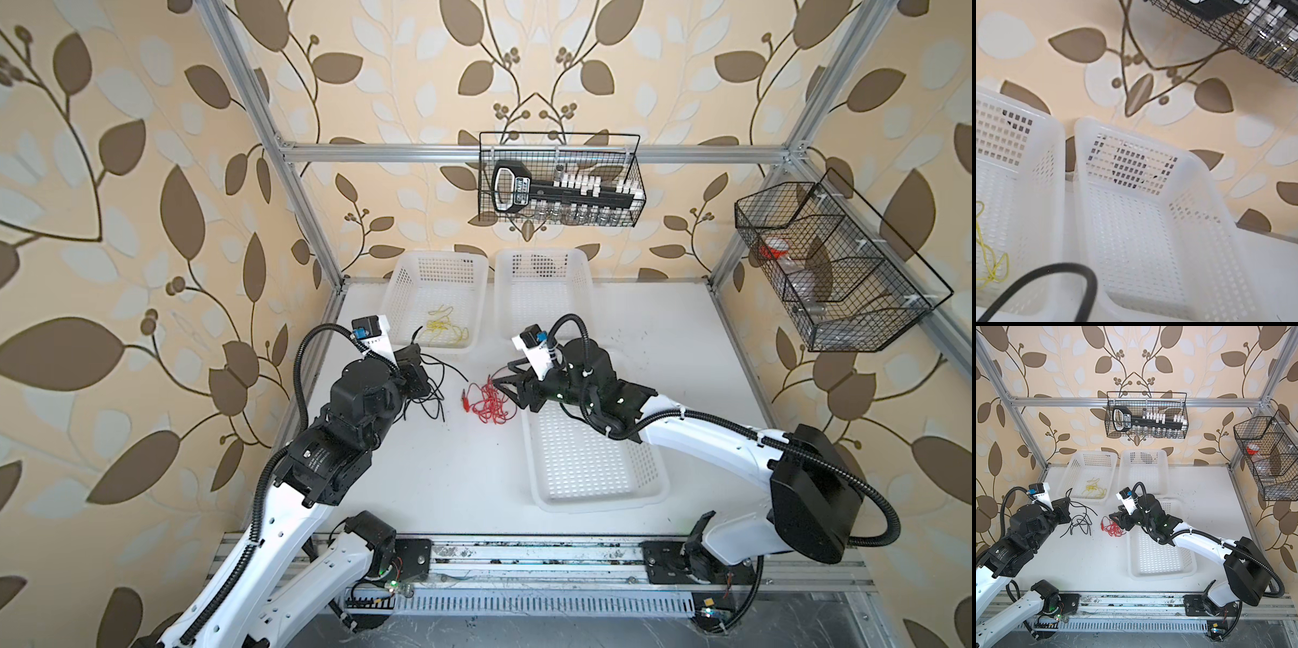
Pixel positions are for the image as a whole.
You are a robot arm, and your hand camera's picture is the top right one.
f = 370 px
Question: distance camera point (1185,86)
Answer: Approx. 648 mm.

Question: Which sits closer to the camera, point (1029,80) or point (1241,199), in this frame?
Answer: Point (1029,80).

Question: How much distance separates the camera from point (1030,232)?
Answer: Approx. 461 mm.

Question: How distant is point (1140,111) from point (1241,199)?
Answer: Approx. 322 mm.

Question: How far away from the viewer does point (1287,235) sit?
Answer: Approx. 944 mm.

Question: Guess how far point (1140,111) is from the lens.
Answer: Approx. 655 mm.

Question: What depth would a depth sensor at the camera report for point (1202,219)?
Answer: Approx. 657 mm.

